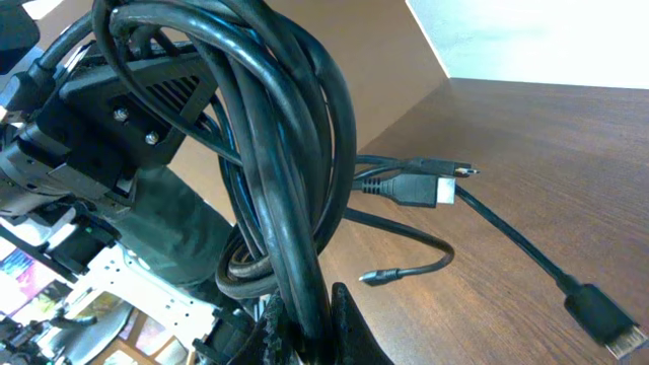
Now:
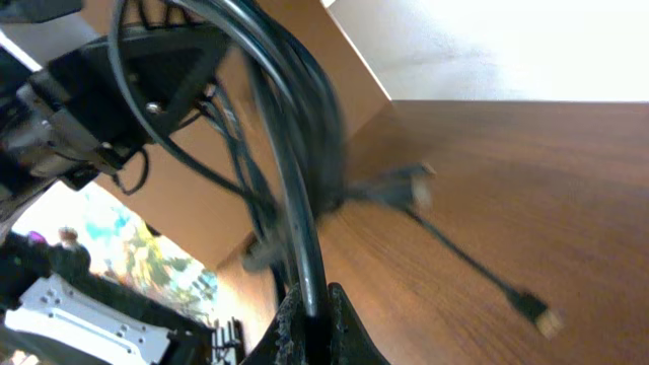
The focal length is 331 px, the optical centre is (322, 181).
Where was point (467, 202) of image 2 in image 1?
[545, 199]
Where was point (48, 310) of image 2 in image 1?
[110, 277]
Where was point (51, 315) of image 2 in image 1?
[112, 282]
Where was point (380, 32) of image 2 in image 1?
[452, 1]
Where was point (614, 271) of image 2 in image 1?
out of view
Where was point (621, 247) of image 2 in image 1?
out of view
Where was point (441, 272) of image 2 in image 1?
[511, 274]
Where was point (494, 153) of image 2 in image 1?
[580, 146]
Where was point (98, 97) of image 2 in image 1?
moved
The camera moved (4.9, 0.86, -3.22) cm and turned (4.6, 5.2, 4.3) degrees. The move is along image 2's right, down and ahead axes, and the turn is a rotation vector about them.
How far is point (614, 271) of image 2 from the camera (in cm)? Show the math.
Same point in image 1: out of view, so can't triangulate
Depth ≈ 34.0 cm
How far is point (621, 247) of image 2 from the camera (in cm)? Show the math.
Same point in image 1: out of view, so can't triangulate
Depth ≈ 35.1 cm
